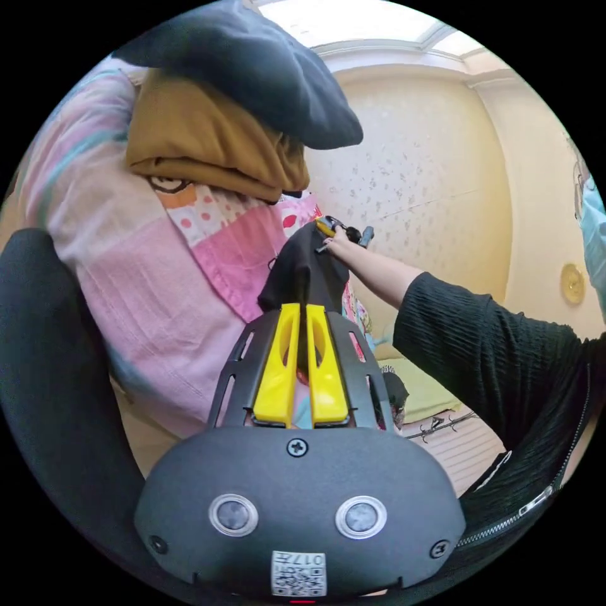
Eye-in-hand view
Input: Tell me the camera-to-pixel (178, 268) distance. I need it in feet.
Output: 0.5 feet
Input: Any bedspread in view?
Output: yes
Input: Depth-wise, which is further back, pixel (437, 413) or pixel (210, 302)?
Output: pixel (437, 413)
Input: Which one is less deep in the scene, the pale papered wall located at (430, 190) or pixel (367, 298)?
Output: the pale papered wall located at (430, 190)
